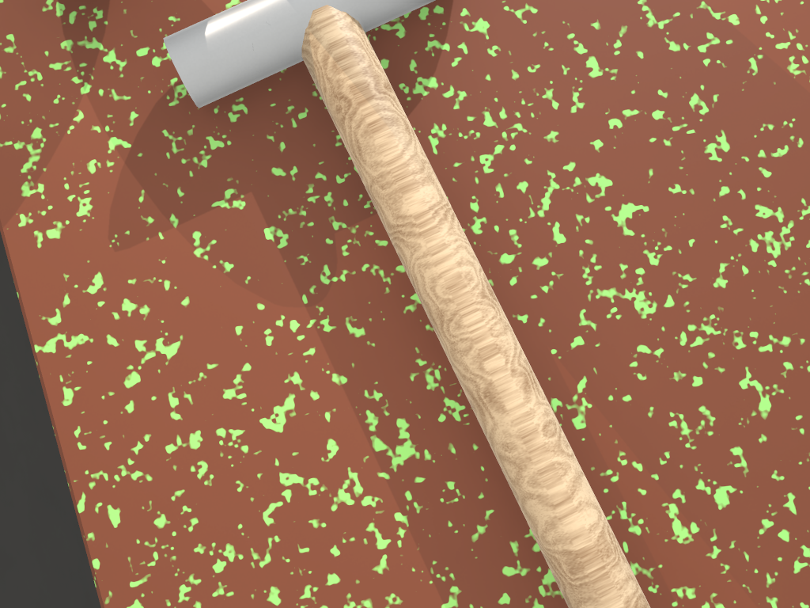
Find the distance between the point at (x=311, y=414) and the camera. (Unit: mm) No need to be exact. Number only.
295
Find the distance between the point at (x=421, y=7) and the camera. (Unit: mm) No need to be exact. Number only.
314
Find the distance between the point at (x=422, y=521) and the camera. (Unit: mm) No need to be exact. Number only.
290
Find the distance between the point at (x=212, y=423) and the camera. (Unit: mm) No need to be exact. Number only.
295
